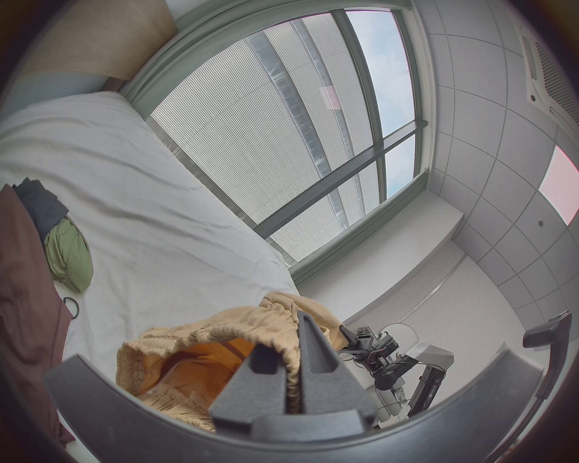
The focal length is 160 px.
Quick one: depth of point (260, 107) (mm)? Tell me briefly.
It's about 933 millimetres away.
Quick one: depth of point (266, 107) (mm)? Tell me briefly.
It's about 946 millimetres away.
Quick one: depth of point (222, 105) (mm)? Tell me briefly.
It's about 828 millimetres away.
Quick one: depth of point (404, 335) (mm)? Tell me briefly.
It's about 1750 millimetres away.
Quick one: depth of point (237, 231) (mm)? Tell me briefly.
It's about 1042 millimetres away.
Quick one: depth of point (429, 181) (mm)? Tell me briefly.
It's about 1972 millimetres away.
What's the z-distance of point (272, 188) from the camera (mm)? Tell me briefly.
Roughly 1424 millimetres from the viewpoint.
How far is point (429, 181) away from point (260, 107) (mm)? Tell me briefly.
2728 millimetres
